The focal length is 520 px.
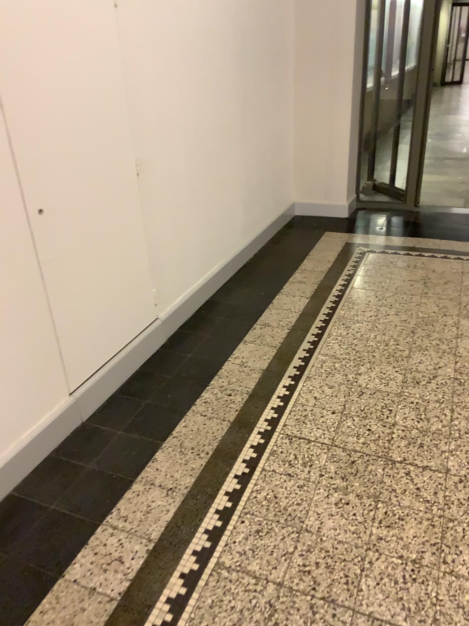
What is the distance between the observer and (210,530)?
1.61 metres

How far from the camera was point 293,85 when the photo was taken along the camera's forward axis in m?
4.03

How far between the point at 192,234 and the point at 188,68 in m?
0.86

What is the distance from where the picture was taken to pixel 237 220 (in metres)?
3.47

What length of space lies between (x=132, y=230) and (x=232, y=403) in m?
0.90

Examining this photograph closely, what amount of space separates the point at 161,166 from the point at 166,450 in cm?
135

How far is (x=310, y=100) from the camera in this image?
4.10m

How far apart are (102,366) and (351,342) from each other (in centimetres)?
122

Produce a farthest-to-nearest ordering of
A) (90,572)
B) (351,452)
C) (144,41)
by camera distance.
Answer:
(144,41) → (351,452) → (90,572)

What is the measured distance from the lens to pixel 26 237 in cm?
175

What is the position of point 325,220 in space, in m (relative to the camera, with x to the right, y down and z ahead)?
(0.79, -0.74, 4.45)

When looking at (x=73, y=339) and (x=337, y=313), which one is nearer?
(x=73, y=339)

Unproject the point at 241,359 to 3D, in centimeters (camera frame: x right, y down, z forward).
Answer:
(4, 26, 250)

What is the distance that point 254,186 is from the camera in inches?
144

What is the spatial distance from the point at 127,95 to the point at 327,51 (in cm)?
240

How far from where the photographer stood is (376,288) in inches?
124

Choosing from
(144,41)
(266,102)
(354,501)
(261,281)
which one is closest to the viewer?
(354,501)

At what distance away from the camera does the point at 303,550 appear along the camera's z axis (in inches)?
60.6

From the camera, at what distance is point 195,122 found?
277cm

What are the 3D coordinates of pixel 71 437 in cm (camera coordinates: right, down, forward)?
(-64, 52, 204)

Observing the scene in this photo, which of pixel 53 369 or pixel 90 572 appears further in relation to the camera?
pixel 53 369

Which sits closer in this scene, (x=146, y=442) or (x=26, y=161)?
(x=26, y=161)

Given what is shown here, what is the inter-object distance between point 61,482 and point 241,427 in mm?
694
